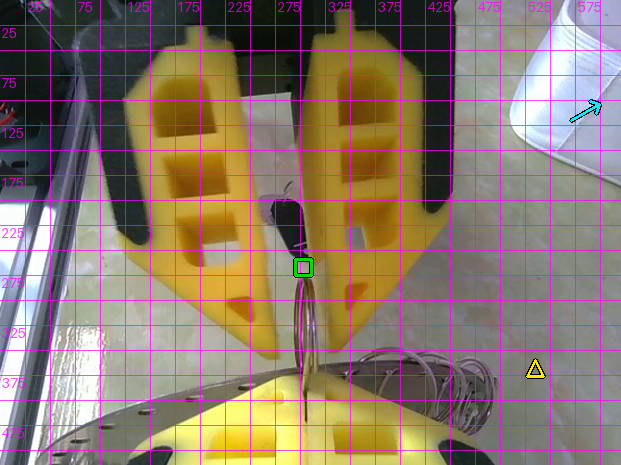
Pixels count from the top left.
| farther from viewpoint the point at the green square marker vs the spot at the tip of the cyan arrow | the spot at the tip of the cyan arrow |
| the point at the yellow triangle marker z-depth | 25.0 cm |
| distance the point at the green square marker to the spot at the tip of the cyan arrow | 24.7 cm |
